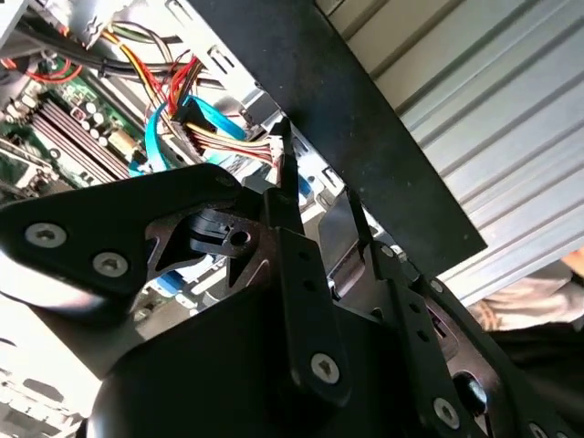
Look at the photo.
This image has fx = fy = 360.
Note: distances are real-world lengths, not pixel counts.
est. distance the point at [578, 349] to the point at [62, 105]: 91.1 cm
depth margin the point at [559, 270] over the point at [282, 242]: 58.5 cm
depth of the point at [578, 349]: 68.8 cm
